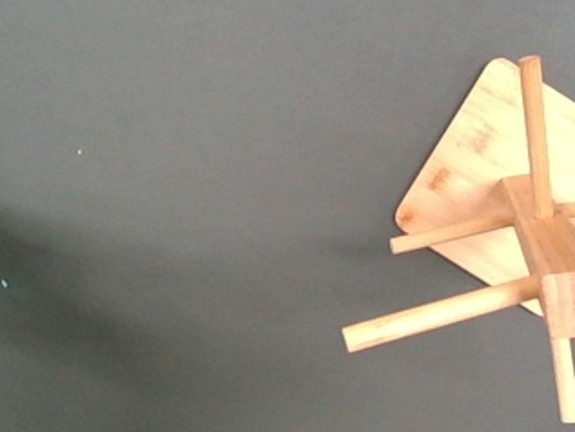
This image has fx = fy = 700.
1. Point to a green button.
No green button in view, so I can't say.
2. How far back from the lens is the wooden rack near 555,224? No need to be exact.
The camera is 0.33m from the wooden rack near 555,224.
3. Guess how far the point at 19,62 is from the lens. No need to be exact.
Roughly 0.66m from the viewpoint.
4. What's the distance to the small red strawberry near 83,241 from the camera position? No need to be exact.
This photo doesn't show any small red strawberry.
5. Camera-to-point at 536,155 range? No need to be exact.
It's roughly 0.34m from the lens.
